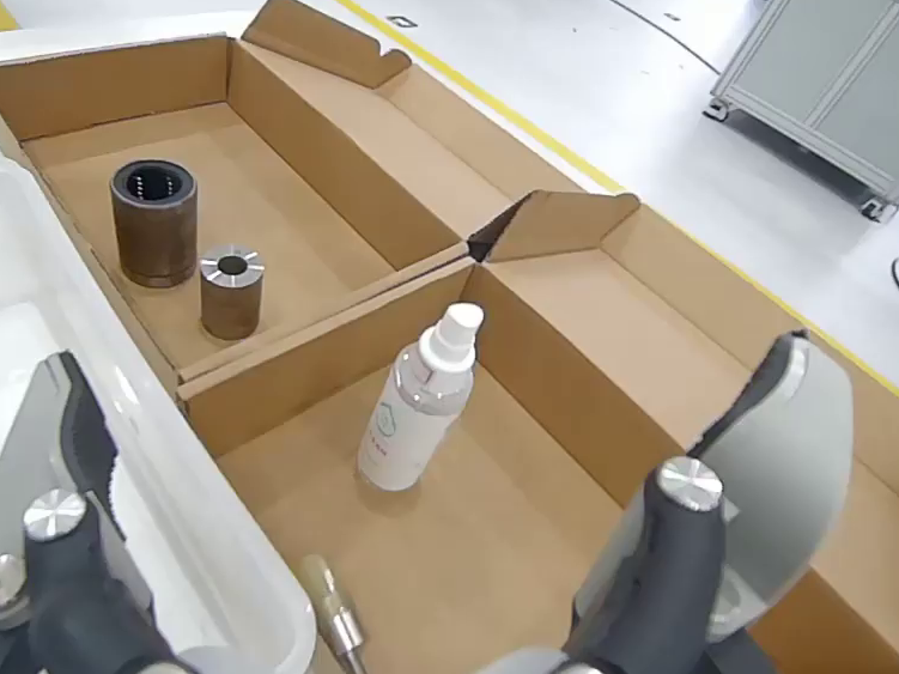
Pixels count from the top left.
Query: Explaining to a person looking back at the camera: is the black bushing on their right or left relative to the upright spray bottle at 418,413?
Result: right
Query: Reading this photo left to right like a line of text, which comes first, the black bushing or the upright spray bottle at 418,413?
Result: the black bushing
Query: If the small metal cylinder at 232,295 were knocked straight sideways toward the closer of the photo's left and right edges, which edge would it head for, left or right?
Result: left
